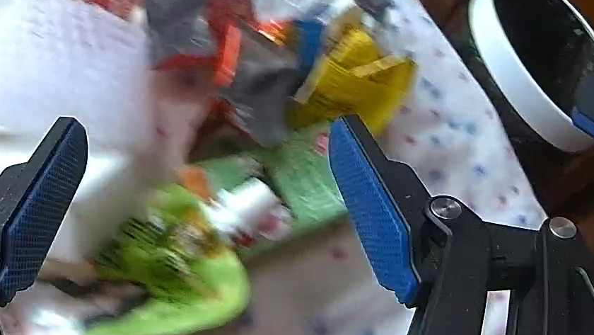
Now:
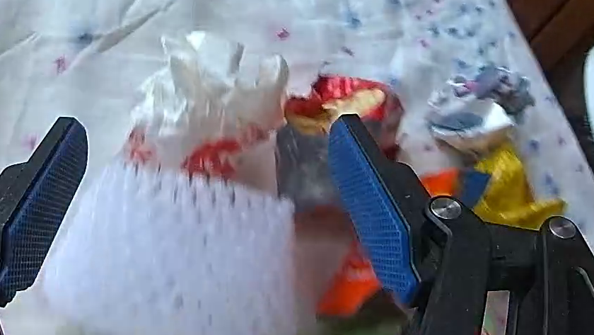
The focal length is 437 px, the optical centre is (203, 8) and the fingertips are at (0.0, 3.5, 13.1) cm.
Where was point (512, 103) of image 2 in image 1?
[369, 3]
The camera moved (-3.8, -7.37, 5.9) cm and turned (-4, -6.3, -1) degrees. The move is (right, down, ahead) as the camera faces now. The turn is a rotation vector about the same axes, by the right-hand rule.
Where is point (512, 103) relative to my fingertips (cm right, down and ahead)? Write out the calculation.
In image 1: (369, 3)
Lens distortion: too large to triangulate
Estimated depth ~ 18.9 cm
Right of the camera ~ 16.7 cm
Down from the camera ~ 5.1 cm
Offset = (right, down, depth) - fingertips = (16.7, 5.1, 18.9) - (0.0, 3.5, 13.1) = (16.7, 1.6, 5.8) cm
Would the fingertips close on that exact spot? no
